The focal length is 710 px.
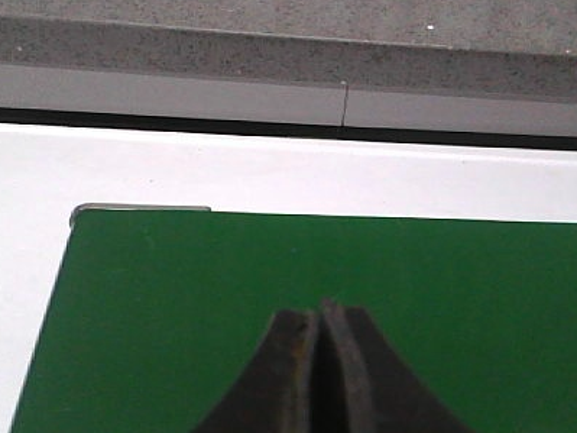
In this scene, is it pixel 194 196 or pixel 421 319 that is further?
pixel 194 196

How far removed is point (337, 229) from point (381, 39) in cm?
19.8

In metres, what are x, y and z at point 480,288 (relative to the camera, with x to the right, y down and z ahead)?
(0.106, 0.040, 0.389)

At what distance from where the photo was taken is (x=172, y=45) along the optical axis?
0.548 m

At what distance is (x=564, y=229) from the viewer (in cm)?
43.1

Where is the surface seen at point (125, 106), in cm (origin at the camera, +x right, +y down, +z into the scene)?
(-13.5, -9.1, 59.1)

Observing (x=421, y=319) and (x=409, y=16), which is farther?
(x=409, y=16)

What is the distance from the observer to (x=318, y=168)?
57.5 centimetres

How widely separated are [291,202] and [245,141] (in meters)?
0.086

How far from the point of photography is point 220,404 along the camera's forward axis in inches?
3.43

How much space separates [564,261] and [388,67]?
0.730 ft

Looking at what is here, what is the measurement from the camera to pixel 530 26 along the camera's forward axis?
58.2cm

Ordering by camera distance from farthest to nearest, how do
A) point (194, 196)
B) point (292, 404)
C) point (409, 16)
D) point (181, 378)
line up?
point (409, 16) > point (194, 196) > point (181, 378) > point (292, 404)

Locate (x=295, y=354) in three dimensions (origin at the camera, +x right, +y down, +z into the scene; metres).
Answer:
(0.001, 0.019, 0.101)

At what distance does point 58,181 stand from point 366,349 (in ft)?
1.568

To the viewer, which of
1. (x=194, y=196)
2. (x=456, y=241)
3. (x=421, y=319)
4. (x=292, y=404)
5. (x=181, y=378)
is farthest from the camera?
(x=194, y=196)

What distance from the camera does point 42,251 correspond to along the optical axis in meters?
0.484

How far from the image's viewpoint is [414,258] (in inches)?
15.88

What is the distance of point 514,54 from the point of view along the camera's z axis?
548mm

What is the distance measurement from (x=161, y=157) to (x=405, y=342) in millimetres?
291

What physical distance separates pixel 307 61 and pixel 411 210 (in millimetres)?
143

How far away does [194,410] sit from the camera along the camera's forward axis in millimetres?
322

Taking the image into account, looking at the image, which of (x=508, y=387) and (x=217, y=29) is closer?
(x=508, y=387)
